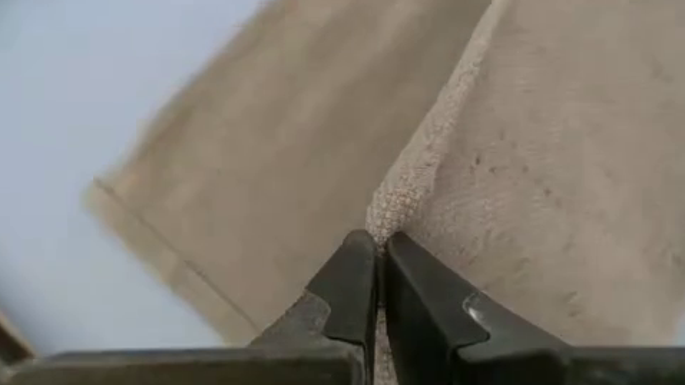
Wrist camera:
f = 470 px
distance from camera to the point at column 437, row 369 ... 6.6 cm
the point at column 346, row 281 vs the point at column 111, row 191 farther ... the point at column 111, row 191
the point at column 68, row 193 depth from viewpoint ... 25.7 cm
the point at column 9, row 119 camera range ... 26.7 cm
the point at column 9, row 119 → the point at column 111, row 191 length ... 8.1 cm
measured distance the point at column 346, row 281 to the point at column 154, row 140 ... 21.0 cm
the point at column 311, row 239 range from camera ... 23.2 cm
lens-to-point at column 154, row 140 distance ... 25.6 cm
